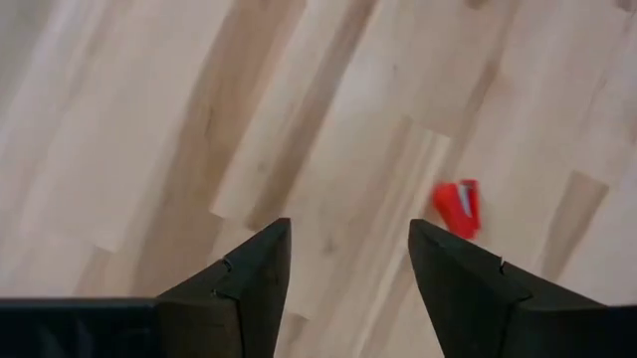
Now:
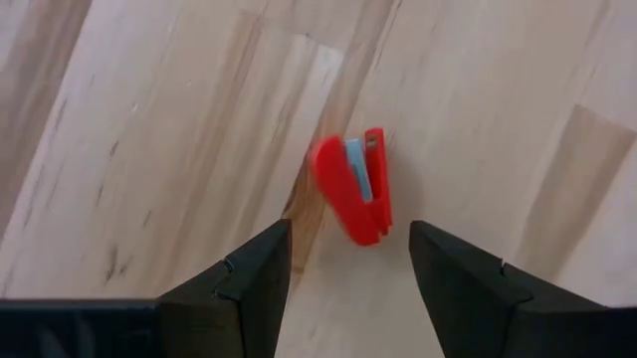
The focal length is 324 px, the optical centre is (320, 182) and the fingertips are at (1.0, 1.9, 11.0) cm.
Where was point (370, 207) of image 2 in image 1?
[470, 219]
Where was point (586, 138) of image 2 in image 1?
[579, 189]
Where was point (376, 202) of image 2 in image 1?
[473, 217]
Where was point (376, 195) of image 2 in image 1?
[473, 213]
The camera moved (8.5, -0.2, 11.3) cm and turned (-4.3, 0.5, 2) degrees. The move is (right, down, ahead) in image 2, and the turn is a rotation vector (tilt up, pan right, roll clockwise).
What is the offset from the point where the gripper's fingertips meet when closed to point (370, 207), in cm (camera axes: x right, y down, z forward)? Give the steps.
Match in image 1: (470, 219)
Lens distortion: small
Without the rotation = (470, 219) rotated by (4.3, -0.5, -2) degrees = (467, 189)
Disparity in x = 467 - 370 = 97 px
Pixels from centre = 467 - 320 = 147 px
Depth = (focal length * move right - pixels from centre * move ahead) / disparity = (324 * 8.5 - 147 * 11.3) / 97 = (2754 - 1661.1) / 97 = 1092.9 / 97 = 11.3 cm
Right of the camera = (x - centre x) * depth / focal length = (370 - 320) * 11.3 / 324 = 1.7 cm
Down from the camera = (y - centre y) * depth / focal length = (207 - 182) * 11.3 / 324 = 0.9 cm
From the fingertips = (right, down, depth) - fingertips = (1.7, 0.9, 11.3) - (1.0, 1.9, 11.0) = (0.7, -1.0, 0.3) cm
Between the fingers? maybe
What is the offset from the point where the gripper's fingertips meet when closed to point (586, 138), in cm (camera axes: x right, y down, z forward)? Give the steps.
Match in image 1: (579, 189)
Lens distortion: small, but the point shifts too little to triangulate reliably
Depth by eye ~ 14.2 cm
Right of the camera = (x - centre x) * depth / focal length = (586 - 320) * 14.2 / 324 = 11.7 cm
Down from the camera = (y - centre y) * depth / focal length = (138 - 182) * 14.2 / 324 = -1.9 cm
From the fingertips = (right, down, depth) - fingertips = (11.7, -1.9, 14.2) - (1.0, 1.9, 11.0) = (10.7, -3.8, 3.2) cm
Between the fingers? no
